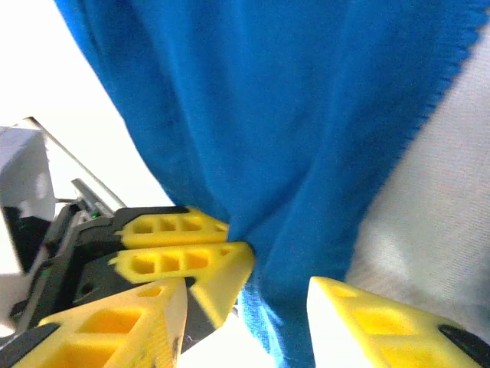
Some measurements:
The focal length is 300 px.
How far away along the pointing direction is the blue hem fabric at [271, 114] from the gripper fingertips?
37 mm
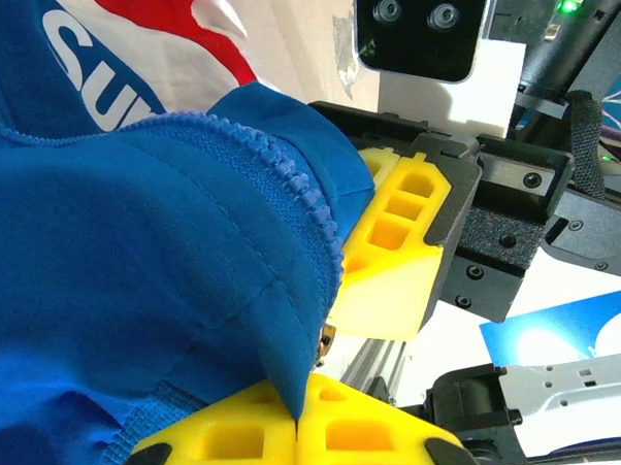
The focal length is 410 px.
How far away along the pointing direction is the zipper teeth at [292, 180] from the gripper fingertips?
9 mm
